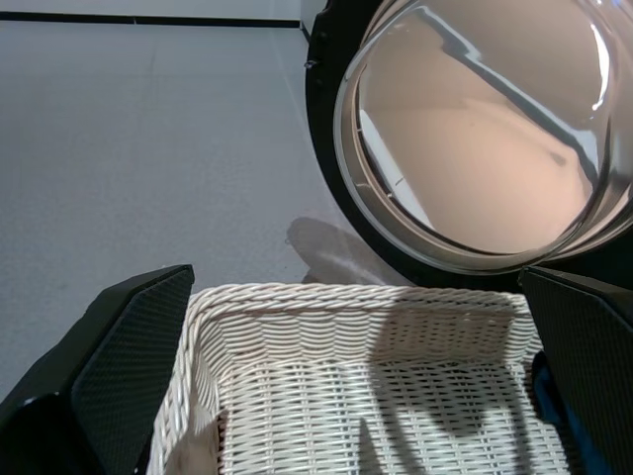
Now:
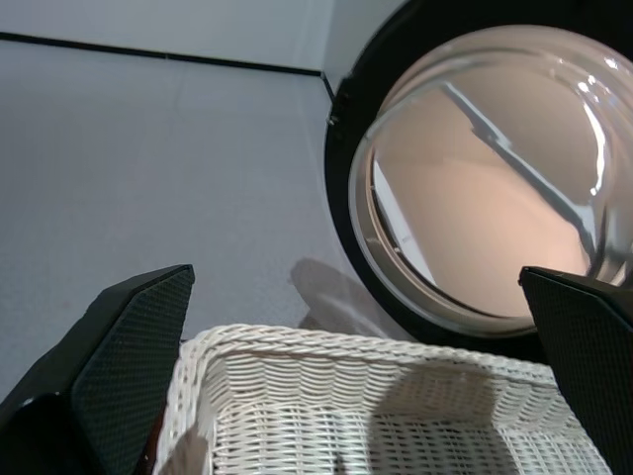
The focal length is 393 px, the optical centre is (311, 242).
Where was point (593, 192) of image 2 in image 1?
[595, 108]
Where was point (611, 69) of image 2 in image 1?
out of view
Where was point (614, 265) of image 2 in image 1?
[618, 189]
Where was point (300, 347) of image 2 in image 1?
[295, 302]
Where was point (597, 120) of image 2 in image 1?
[597, 24]
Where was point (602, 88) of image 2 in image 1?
out of view
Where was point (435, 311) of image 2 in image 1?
[434, 254]
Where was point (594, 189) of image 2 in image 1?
[596, 105]
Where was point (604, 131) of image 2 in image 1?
[605, 36]
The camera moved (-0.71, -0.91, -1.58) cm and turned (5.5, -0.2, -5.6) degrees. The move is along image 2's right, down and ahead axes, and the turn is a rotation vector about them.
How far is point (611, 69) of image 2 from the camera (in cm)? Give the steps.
In image 1: out of view, so can't triangulate
Depth ≈ 27.4 cm
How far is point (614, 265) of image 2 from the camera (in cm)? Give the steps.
In image 1: (618, 189)
Lens distortion: small
Corrected for the turn = (618, 189) rotated by (-5.5, 0.2, 5.6) degrees = (621, 257)
Parallax in y = 257 - 265 = -8 px, too small to triangulate
Depth ≈ 30.1 cm
